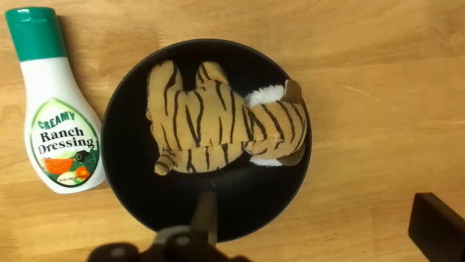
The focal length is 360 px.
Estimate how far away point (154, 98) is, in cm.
27.2
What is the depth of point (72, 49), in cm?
31.4
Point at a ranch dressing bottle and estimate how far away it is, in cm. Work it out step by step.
Location: (60, 129)
Edge pixels: (44, 7), (71, 193)
Size in the image = √((71 − 44)² + (193 − 7)²) = 188 px
True size ≈ 14.6 cm
Distance = focal length × true size ÷ size in the image = 360 × 14.6 ÷ 188 = 28.0 cm
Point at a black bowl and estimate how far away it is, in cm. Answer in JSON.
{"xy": [243, 213], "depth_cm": 34.9}
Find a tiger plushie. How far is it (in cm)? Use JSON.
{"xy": [203, 120], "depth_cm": 26.0}
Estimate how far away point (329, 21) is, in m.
0.348
